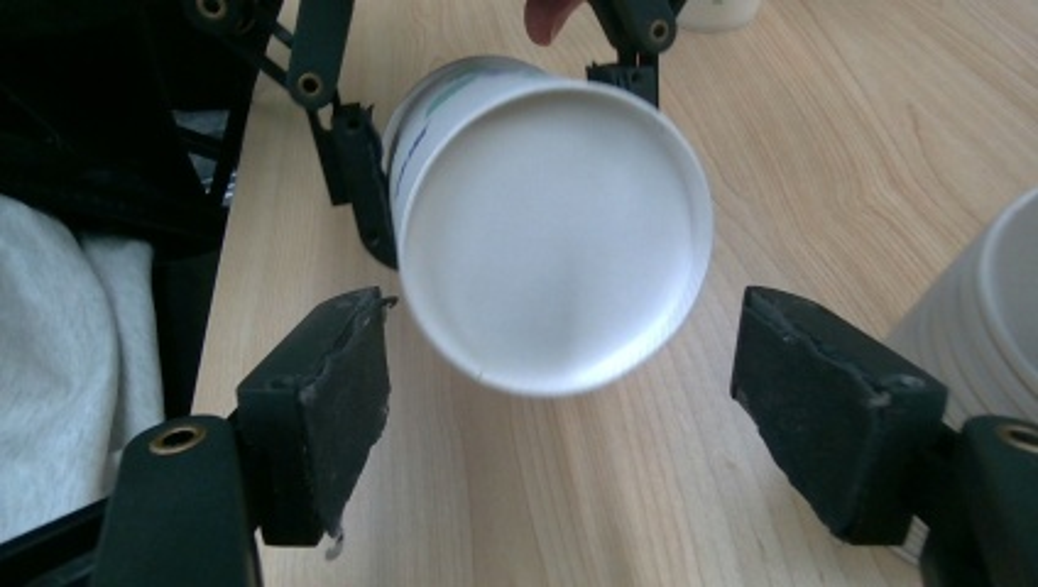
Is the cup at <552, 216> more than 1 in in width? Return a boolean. true
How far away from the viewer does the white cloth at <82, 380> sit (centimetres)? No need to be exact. Close to 24 cm.
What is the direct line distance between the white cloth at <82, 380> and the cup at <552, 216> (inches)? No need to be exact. Straight line: 10 in.
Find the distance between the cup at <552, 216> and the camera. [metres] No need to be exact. 0.09 m.
